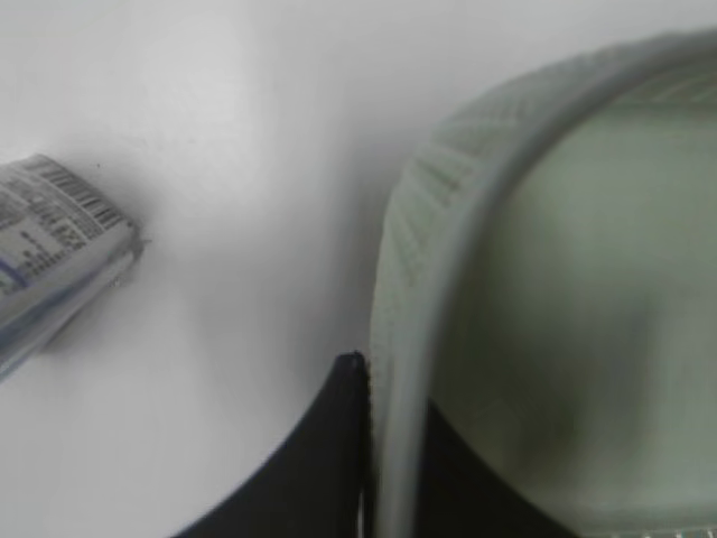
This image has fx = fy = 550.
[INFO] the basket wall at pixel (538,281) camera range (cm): 17.5
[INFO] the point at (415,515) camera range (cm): 6.5
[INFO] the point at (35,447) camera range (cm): 20.5
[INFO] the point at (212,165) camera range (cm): 18.8
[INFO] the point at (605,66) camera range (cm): 18.5
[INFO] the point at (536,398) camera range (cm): 18.5
